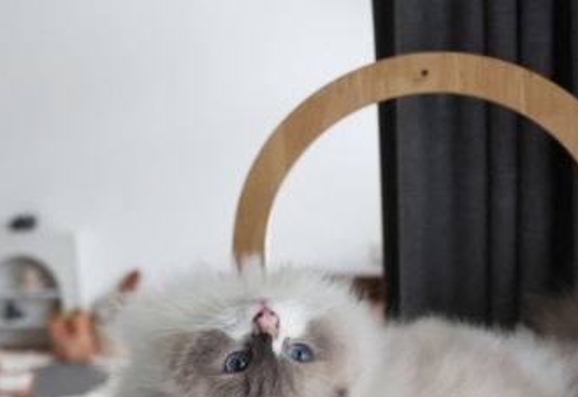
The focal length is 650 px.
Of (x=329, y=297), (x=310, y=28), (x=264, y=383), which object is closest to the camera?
(x=264, y=383)

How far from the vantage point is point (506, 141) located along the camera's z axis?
0.81 m

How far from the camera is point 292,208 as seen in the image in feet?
8.27

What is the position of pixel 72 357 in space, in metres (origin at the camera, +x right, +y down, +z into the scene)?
(-0.97, 0.72, 2.79)

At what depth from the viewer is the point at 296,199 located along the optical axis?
2.53 meters

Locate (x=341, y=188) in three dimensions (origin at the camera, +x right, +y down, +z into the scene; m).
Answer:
(0.19, -0.03, 2.53)

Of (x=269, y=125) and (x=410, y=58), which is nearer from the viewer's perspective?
(x=410, y=58)

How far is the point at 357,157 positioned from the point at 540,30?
172cm

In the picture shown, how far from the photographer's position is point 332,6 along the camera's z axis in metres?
2.66

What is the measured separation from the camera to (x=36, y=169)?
3084 millimetres

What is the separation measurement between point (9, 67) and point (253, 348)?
2.93 meters

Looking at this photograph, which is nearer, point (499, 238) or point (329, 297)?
point (329, 297)

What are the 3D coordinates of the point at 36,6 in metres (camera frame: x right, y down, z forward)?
(-1.19, -0.90, 2.99)

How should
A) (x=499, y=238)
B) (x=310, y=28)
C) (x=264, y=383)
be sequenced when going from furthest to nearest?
(x=310, y=28)
(x=499, y=238)
(x=264, y=383)

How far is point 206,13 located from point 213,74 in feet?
0.86

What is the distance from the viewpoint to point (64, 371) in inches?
106

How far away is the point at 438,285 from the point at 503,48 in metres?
0.29

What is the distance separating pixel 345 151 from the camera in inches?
99.7

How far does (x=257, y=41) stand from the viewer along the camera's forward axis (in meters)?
2.82

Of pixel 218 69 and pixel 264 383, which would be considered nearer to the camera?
pixel 264 383

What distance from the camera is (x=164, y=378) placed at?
0.54m

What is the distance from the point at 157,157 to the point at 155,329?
8.07 ft

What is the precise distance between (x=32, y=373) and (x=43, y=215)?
925 mm
